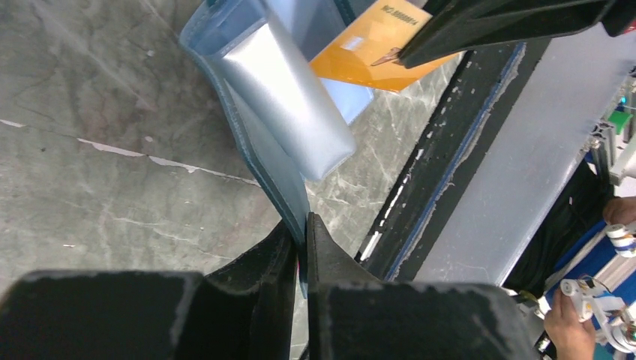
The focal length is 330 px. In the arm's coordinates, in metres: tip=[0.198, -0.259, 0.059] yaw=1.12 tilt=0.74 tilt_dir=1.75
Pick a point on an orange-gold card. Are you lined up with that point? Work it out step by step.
Orange-gold card: pixel (358, 60)
Going straight down, the gripper lands at: (253, 177)
Error right in the picture ≈ 0.046 m
Error up in the picture ≈ 0.066 m
Picture right, in the arm's axes = (cos(yaw), sin(yaw)) = (cos(1.12), sin(1.12)) = (0.436, 0.900)
Picture up, in the arm's axes = (-sin(yaw), cos(yaw)) = (-0.900, 0.436)
Move = error right × picture right + error up × picture up = 0.046 × (0.436, 0.900) + 0.066 × (-0.900, 0.436) = (-0.039, 0.070) m
Target = tip + move = (0.198, -0.259) + (-0.039, 0.070) = (0.159, -0.189) m
Length of the move = √((-0.039)² + 0.070²) = 0.080 m
Lined up (within 0.02 m)? 0.080 ≥ 0.02, so no
